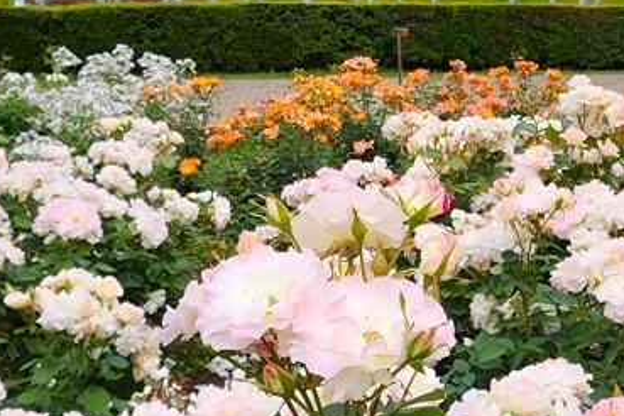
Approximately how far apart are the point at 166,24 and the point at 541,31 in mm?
6237

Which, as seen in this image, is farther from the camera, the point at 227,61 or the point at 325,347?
the point at 227,61

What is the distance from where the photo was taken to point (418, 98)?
6.92m

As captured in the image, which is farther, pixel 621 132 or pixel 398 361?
pixel 621 132

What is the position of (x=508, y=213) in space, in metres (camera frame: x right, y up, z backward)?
(0.44, -0.01, -1.79)

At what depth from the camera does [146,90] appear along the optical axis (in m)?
6.21

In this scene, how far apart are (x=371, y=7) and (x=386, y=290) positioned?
42.7 feet

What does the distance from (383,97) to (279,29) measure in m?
8.16

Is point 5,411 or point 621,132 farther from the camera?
point 621,132

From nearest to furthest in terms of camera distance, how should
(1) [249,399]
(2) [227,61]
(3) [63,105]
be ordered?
(1) [249,399]
(3) [63,105]
(2) [227,61]

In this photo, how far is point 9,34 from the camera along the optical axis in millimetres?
12515

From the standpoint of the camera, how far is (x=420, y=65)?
13891 mm

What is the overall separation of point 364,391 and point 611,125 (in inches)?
90.0

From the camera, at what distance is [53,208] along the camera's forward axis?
2.41 meters

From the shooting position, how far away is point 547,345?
6.28 ft

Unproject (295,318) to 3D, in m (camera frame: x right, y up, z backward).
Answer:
(-0.02, -0.11, -0.80)

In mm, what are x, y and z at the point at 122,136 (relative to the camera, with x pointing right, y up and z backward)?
(-915, 349, -3919)

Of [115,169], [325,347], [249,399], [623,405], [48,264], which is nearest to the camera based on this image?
[325,347]

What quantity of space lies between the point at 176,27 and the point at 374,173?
35.3 feet

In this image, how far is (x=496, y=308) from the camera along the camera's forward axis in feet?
6.55

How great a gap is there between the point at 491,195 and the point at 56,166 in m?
1.54

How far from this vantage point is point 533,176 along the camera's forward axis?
222 centimetres

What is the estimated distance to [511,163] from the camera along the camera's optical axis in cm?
293
